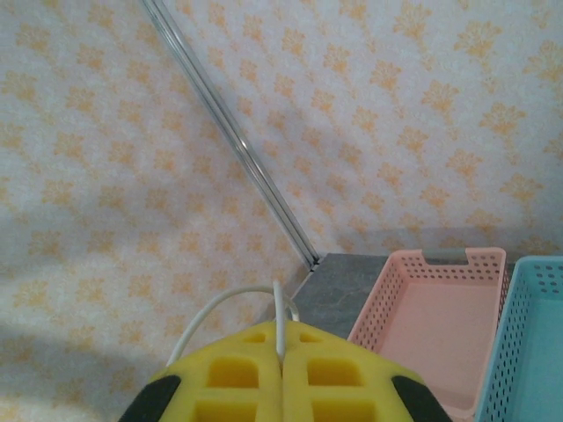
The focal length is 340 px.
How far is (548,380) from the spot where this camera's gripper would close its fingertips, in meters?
0.534

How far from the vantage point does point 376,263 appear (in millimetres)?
840

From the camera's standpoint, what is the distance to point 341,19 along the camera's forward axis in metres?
0.556

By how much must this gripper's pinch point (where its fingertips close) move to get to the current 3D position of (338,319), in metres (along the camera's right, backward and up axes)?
(0.115, -0.655, -0.208)

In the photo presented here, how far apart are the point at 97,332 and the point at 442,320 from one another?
65.1 centimetres

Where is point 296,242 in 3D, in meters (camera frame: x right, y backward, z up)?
(0.032, -1.004, -0.099)

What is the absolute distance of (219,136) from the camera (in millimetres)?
871

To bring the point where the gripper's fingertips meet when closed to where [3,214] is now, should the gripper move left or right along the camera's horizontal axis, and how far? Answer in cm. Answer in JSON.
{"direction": "left", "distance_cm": 48.3}

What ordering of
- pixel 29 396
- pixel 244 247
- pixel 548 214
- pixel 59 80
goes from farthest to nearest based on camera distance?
pixel 244 247 > pixel 59 80 > pixel 29 396 > pixel 548 214

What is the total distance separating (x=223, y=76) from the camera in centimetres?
80.3

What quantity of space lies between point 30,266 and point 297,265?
0.645 m

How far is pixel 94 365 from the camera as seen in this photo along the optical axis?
66.0 centimetres

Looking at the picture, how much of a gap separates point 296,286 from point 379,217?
35.4 cm

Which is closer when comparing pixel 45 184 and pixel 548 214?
pixel 548 214

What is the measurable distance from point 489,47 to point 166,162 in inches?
25.23

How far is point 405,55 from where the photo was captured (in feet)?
1.744

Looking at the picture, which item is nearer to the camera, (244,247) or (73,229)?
(73,229)

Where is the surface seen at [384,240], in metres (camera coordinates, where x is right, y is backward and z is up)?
(0.237, -0.816, -0.077)

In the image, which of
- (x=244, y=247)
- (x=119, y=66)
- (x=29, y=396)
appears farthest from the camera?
(x=244, y=247)

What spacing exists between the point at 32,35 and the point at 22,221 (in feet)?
1.124

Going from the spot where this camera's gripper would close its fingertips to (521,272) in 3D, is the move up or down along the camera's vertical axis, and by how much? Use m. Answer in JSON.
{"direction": "down", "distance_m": 0.063}

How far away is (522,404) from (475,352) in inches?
3.66

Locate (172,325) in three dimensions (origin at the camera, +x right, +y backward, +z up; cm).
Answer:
(-25.1, -76.6, -26.3)

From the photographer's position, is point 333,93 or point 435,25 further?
point 333,93

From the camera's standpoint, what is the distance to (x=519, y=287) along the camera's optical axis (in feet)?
1.679

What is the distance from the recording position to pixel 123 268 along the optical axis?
2.313 ft

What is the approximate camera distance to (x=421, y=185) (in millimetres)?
661
